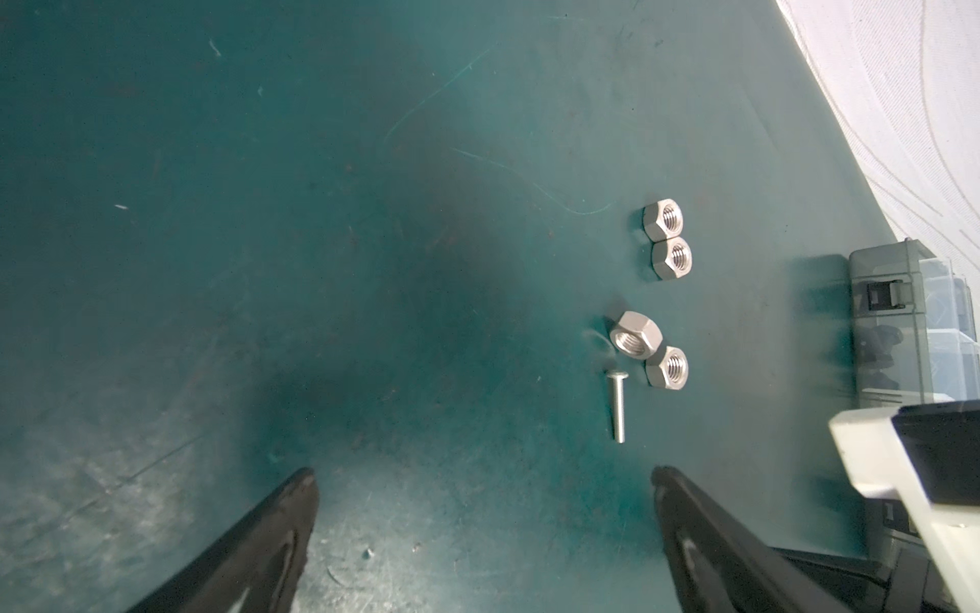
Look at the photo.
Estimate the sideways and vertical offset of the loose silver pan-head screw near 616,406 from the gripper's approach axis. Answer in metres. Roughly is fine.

right by 0.07 and down by 0.05

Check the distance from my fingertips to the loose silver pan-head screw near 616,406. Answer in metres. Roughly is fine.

0.12

